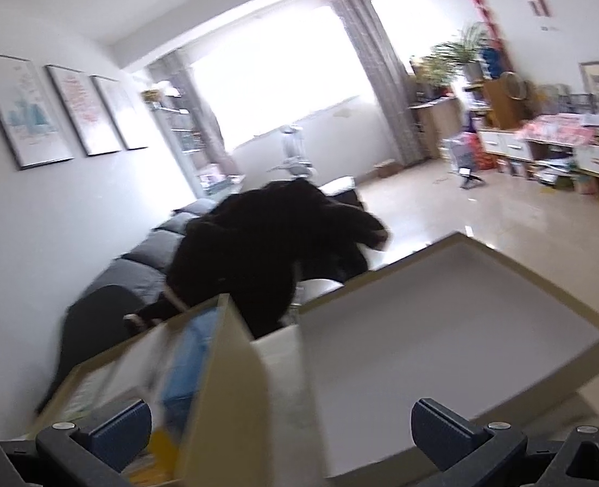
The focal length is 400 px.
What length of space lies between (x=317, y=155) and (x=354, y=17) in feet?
5.926

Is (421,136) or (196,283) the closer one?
(196,283)

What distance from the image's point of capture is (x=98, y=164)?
2269mm

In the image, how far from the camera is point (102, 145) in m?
2.394

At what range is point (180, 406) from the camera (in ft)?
0.959

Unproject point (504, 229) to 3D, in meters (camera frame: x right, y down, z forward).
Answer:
(1.252, -0.122, 2.278)

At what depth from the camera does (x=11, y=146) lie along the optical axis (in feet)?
4.705

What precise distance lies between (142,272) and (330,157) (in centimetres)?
339.6

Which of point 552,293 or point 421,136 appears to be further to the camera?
point 421,136

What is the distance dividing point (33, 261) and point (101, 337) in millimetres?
480

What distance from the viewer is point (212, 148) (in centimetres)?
472.0

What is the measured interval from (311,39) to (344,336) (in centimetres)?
477.5

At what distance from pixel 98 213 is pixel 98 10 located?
1.870 meters

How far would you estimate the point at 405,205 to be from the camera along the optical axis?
3512 millimetres

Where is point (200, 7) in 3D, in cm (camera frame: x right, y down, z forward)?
(-89.6, -229.4, 334.8)

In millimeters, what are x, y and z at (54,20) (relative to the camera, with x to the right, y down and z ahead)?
(-1763, -1751, 2293)

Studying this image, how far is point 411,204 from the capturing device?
11.413 feet

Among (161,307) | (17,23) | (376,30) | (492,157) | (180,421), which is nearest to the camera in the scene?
(180,421)

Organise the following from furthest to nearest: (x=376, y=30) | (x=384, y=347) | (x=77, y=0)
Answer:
(x=376, y=30)
(x=77, y=0)
(x=384, y=347)

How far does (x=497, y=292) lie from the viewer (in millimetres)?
399

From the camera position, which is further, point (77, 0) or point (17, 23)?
point (77, 0)

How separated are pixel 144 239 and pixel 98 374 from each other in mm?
2077

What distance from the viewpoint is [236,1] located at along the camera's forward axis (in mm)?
3347
